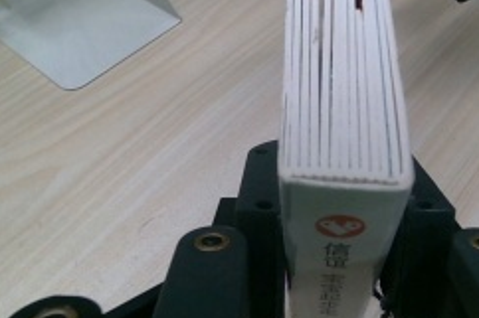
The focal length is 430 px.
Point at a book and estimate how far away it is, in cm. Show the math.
Pixel: (345, 145)
Opposite edges: (280, 148), (408, 148)
Span in the image = 408 - 280 = 128 px
Real span ≈ 1.9 cm
Distance = focal length · real span / span in the image = 430 · 1.9 / 128 = 6.4 cm
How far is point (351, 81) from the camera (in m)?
0.066
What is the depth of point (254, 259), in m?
0.080
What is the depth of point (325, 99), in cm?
6.4
